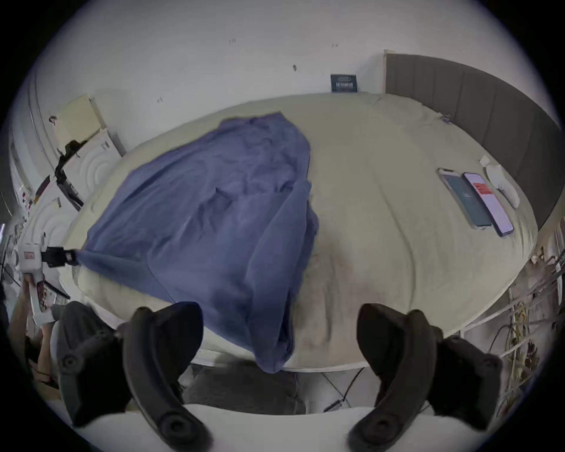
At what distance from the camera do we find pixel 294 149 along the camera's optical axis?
0.969 ft

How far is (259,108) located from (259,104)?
172 millimetres

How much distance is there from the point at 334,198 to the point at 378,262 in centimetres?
10.0

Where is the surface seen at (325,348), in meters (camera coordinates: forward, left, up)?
(0.122, -0.038, -0.110)

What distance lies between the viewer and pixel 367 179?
22.7 cm

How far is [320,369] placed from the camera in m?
0.113

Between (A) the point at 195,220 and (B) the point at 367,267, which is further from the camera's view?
(A) the point at 195,220

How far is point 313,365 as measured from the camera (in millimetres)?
115

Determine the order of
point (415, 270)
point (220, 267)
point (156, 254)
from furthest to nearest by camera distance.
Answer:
point (156, 254) > point (220, 267) > point (415, 270)

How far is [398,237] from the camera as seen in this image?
0.546 ft

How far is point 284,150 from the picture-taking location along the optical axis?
30.0 centimetres

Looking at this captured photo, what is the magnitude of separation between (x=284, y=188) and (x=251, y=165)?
92mm

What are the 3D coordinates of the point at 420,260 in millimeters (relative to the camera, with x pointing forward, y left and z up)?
(145, -156, -39)

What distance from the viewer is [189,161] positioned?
350mm

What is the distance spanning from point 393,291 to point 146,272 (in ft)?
1.146

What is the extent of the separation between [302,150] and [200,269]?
0.261m

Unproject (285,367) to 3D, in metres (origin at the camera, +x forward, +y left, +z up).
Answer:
(0.126, -0.002, -0.138)

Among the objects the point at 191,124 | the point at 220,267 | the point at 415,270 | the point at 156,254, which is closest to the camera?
the point at 415,270

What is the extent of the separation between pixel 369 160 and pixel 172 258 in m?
0.354

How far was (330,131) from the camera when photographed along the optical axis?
337 millimetres

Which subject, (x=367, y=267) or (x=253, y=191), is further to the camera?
(x=253, y=191)

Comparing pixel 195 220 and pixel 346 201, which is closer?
pixel 346 201

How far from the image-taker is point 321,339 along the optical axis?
0.418 feet
